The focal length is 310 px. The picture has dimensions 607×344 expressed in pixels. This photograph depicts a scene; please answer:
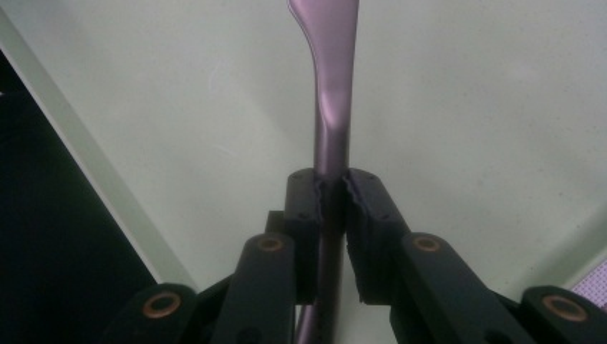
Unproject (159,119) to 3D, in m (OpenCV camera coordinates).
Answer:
(-0.079, -0.029, 0.171)

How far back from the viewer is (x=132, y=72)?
17.9 centimetres

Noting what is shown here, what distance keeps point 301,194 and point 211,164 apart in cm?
9.7

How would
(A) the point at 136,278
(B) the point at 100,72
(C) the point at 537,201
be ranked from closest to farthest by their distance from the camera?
1. (C) the point at 537,201
2. (A) the point at 136,278
3. (B) the point at 100,72

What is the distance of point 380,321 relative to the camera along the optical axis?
135 millimetres

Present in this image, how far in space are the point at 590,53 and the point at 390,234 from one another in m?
0.135

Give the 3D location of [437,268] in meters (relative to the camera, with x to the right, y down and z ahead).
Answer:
(0.025, 0.018, 0.058)

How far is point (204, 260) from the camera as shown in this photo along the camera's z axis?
0.514ft

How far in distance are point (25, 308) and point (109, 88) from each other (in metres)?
0.133

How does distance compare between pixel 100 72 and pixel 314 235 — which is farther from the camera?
pixel 100 72

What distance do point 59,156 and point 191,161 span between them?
0.282ft

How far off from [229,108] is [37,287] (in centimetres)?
14.8

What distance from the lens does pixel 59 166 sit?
0.181m

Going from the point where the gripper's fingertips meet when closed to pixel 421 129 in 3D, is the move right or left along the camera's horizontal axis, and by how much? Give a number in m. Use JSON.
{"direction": "right", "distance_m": 0.045}

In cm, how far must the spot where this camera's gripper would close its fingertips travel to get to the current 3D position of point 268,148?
5.4

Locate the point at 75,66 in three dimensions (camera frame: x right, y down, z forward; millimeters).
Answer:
(-139, -64, 188)

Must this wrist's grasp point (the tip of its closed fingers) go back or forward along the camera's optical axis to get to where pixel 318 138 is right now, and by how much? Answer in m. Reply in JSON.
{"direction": "back", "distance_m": 0.031}

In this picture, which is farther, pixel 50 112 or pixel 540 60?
pixel 50 112

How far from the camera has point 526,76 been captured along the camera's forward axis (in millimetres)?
135

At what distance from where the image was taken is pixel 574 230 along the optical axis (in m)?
0.122

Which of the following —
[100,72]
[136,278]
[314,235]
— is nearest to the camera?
[314,235]

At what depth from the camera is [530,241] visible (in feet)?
0.413

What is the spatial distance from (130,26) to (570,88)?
0.228 metres

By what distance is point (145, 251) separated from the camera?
0.154m

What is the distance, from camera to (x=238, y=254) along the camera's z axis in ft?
0.504

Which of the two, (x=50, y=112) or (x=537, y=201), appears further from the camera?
(x=50, y=112)

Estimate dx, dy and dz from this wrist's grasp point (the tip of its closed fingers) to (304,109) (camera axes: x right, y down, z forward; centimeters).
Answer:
(-0.8, -3.7, 4.2)
